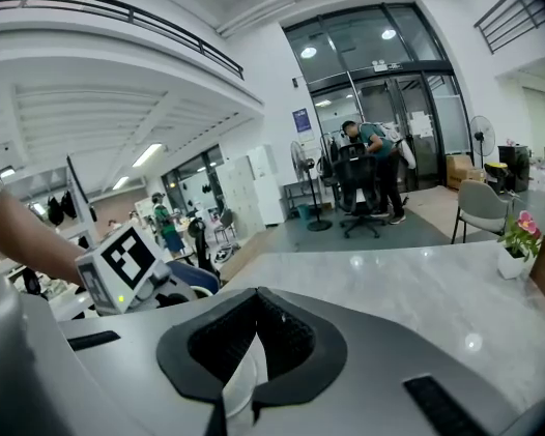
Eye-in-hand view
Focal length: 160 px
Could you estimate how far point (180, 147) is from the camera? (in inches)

154 inches

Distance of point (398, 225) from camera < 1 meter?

no

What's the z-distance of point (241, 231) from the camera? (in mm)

3847 millimeters

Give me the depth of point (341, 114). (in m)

2.77 meters

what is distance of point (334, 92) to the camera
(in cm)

265 centimeters

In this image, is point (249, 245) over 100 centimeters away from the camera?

yes

